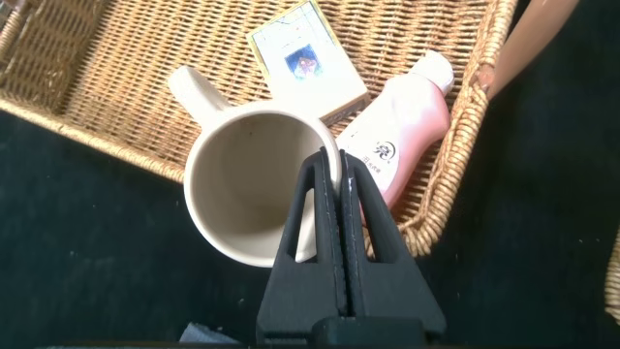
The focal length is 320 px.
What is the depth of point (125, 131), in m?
0.284
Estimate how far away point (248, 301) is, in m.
0.225
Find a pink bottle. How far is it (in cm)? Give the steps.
Location: (388, 136)
Opposite edges: (377, 97), (430, 144)
Apparent span = sqrt((430 - 377)^2 + (144 - 97)^2) = 71 px
Actual span: about 4.2 cm
Distance = focal length * actual span / apparent span = 320 * 4.2 / 71 = 18.9 cm
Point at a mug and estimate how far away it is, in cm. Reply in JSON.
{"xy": [257, 141], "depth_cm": 13.1}
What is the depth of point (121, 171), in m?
0.293
